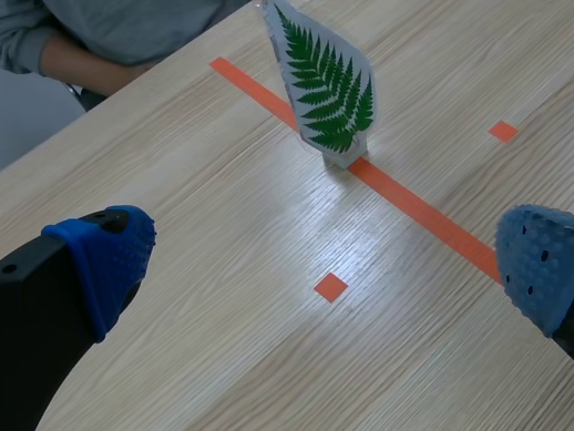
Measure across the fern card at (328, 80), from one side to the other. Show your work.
Actual span ≈ 13.5 cm
Opposite edges: (308, 16), (354, 160)
Span in the image = √((354 − 308)² + (160 − 16)²) = 151 px
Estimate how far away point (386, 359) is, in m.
0.315
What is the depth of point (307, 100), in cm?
35.6
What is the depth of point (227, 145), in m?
0.465
